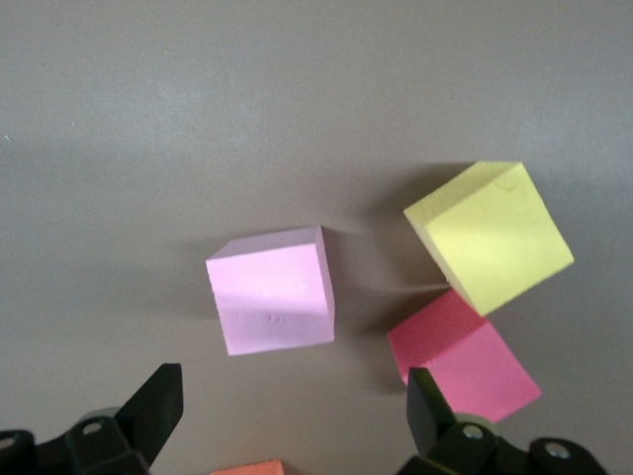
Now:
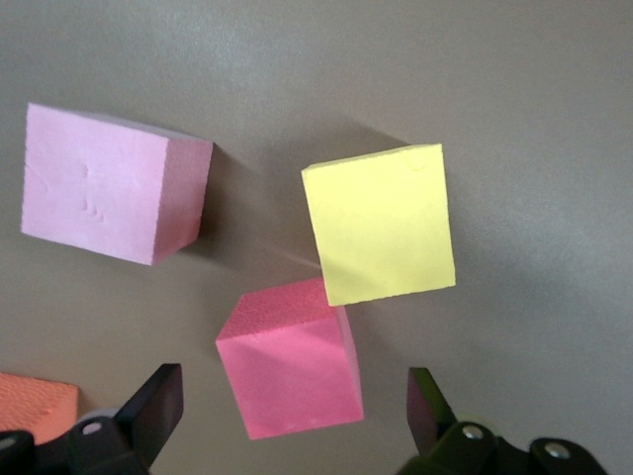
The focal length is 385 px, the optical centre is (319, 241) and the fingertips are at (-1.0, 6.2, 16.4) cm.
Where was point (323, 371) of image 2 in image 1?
[495, 367]
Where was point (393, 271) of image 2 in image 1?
[521, 270]
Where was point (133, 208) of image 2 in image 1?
[305, 304]
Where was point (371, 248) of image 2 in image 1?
[497, 260]
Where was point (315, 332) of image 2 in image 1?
[478, 340]
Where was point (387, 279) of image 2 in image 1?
[518, 278]
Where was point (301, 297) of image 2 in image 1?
[444, 317]
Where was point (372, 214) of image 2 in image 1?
[488, 235]
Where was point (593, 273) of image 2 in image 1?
out of view
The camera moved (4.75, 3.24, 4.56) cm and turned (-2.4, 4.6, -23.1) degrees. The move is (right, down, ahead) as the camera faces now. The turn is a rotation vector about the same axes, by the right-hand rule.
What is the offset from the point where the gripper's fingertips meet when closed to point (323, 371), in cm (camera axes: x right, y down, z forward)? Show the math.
Same point in image 1: (495, 367)
Lens distortion: small
With the camera's turn undone = (495, 367) rotated by (2.4, -4.6, 23.1) degrees = (400, 397)
Shift in x = 400 - 323 = 77 px
Pixels from centre = 400 - 319 = 81 px
Depth = (focal length × move right - pixels from centre × move ahead) / shift = (385 × 4.75 - 81 × 4.56) / 77 = (1828.75 - 369.36) / 77 = 1459.39 / 77 = 19.0 cm
Right of the camera = (x - centre x) × depth / focal length = (323 - 319) × 19.0 / 385 = 0.2 cm
Down from the camera = (y - centre y) × depth / focal length = (371 - 241) × 19.0 / 385 = 6.4 cm
From the fingertips = (right, down, depth) - fingertips = (0.2, 6.4, 19.0) - (-1.0, 6.2, 16.4) = (1.2, 0.2, 2.6) cm
Would closing now pinch that exact spot? no
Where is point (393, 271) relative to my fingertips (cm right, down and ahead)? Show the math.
Same point in image 1: (521, 270)
Lens distortion: small
With the camera's turn undone = (521, 270) rotated by (2.4, -4.6, 23.1) degrees = (460, 321)
Shift in x = 460 - 393 = 67 px
Pixels from centre = 460 - 319 = 141 px
Depth = (focal length × move right - pixels from centre × move ahead) / shift = (385 × 4.75 - 141 × 4.56) / 67 = (1828.75 - 642.96) / 67 = 1185.79 / 67 = 17.7 cm
Right of the camera = (x - centre x) × depth / focal length = (393 - 319) × 17.7 / 385 = 3.4 cm
Down from the camera = (y - centre y) × depth / focal length = (271 - 241) × 17.7 / 385 = 1.4 cm
From the fingertips = (right, down, depth) - fingertips = (3.4, 1.4, 17.7) - (-1.0, 6.2, 16.4) = (4.4, -4.8, 1.3) cm
Would closing now pinch that exact spot? no
